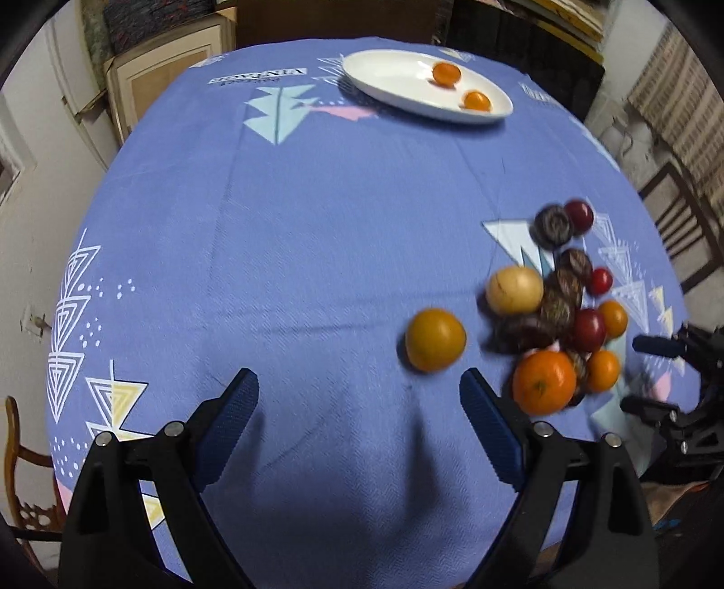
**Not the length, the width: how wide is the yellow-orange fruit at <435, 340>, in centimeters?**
About 3.7cm.

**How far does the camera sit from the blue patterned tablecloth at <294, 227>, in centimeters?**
About 20.3cm.

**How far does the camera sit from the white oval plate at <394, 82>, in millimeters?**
About 322mm.

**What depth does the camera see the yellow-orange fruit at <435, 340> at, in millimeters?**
About 144mm.

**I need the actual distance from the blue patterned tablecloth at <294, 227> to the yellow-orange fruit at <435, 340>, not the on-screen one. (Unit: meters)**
About 0.132m.

